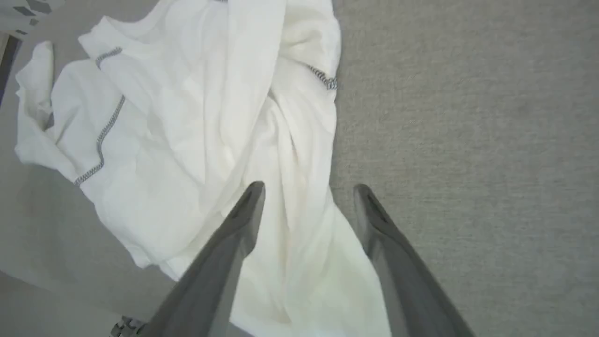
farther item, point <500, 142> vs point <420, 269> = point <500, 142>
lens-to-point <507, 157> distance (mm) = 134
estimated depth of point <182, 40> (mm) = 224
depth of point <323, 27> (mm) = 166
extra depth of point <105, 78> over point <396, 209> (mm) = 110
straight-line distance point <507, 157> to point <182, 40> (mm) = 280
